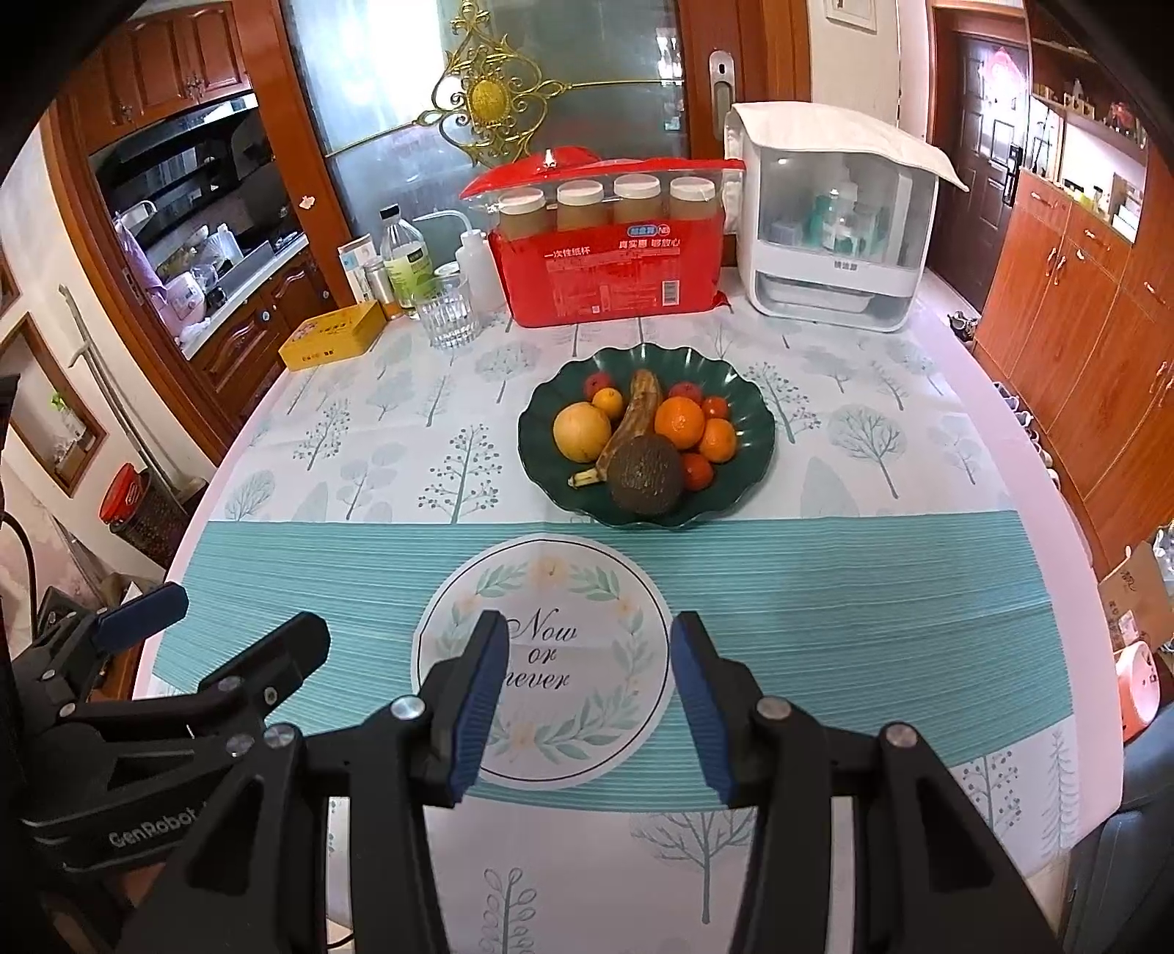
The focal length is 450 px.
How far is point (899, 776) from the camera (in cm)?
5.4
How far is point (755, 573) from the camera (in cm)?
33.4
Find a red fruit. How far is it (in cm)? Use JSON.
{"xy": [601, 379], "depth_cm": 44.6}
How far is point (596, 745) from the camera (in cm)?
27.3
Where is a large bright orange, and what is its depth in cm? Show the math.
Position in the image: (679, 419)
Edges: (660, 405), (701, 437)
Apparent size = sqrt((701 - 660)^2 + (437 - 405)^2) = 52 px
Actual size ≈ 4.5 cm
Distance from the camera = focal length * actual size / apparent size = 450 * 4.5 / 52 = 38.9 cm
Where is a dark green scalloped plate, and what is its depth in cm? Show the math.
Position in the image: (548, 468)
Edges: (518, 433), (774, 437)
Apparent size = sqrt((774 - 518)^2 + (437 - 433)^2) = 256 px
Actual size ≈ 24.0 cm
Distance from the camera = focal length * actual size / apparent size = 450 * 24.0 / 256 = 42.2 cm
